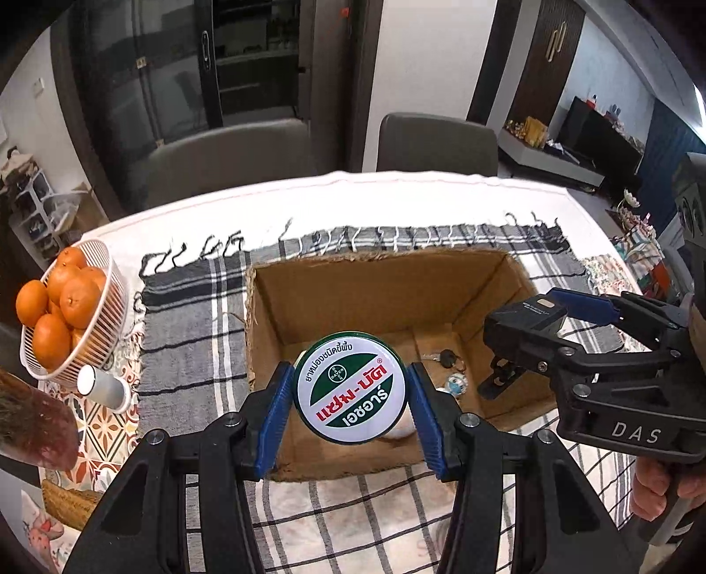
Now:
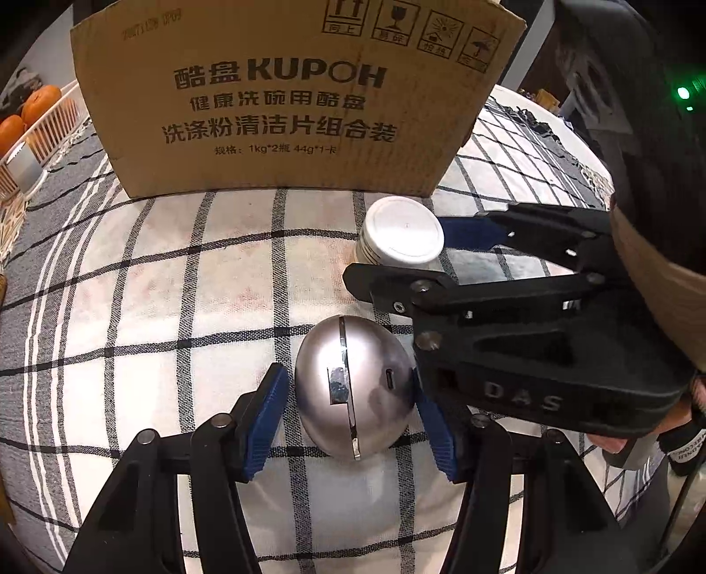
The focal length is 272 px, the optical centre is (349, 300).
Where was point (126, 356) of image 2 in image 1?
[344, 555]
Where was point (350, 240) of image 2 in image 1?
hidden
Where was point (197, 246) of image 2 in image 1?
[367, 496]
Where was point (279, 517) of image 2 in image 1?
out of view
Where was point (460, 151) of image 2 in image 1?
hidden
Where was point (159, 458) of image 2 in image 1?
on the gripper
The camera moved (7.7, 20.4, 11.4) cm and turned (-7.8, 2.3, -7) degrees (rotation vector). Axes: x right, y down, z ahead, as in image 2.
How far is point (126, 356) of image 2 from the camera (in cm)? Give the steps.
Same point in image 1: (344, 555)
Lens distortion: too large to triangulate
Depth by eye ≈ 10.9 cm
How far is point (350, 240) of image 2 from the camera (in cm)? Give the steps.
Same point in image 1: hidden, so can't triangulate
Depth by eye ≈ 16.1 cm
